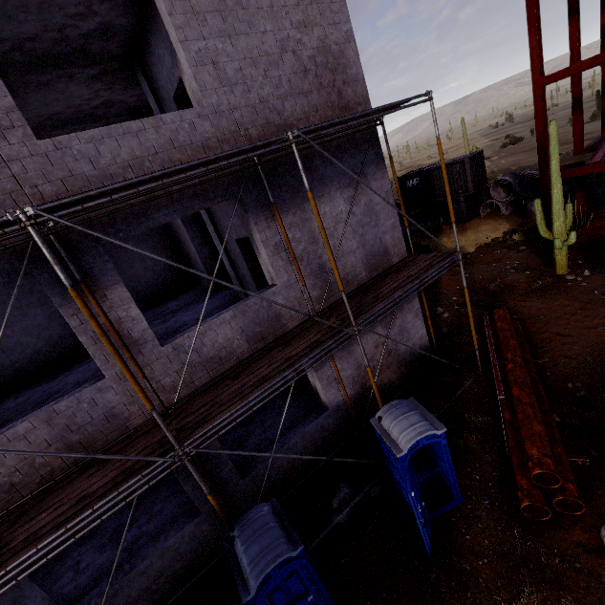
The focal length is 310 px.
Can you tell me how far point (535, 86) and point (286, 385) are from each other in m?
16.8

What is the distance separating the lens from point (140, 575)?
260 inches

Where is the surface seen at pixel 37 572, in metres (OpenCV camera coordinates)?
(-7.36, 7.53, 8.54)

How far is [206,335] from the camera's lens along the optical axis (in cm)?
671

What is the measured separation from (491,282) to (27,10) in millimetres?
17810

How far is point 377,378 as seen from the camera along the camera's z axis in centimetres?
970

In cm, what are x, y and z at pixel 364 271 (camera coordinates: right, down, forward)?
(181, -89, 889)

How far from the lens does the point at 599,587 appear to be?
16.5ft

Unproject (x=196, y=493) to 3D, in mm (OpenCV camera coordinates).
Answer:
(-2427, 4383, 7024)

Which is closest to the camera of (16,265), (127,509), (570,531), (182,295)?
(16,265)

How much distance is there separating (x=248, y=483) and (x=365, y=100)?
34.1ft

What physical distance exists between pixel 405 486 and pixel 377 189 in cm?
746

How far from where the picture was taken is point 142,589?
6.65 metres

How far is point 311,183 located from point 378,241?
2.76 m

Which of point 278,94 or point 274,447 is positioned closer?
point 278,94

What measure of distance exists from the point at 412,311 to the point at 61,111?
1318 centimetres

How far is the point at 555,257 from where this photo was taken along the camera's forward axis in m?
13.4

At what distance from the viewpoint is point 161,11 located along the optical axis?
574cm

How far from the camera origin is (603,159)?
12813 mm

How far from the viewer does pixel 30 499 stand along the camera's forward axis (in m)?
5.42

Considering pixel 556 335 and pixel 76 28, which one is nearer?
pixel 76 28

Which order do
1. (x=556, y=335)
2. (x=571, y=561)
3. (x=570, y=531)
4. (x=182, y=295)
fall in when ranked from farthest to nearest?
(x=182, y=295), (x=556, y=335), (x=570, y=531), (x=571, y=561)
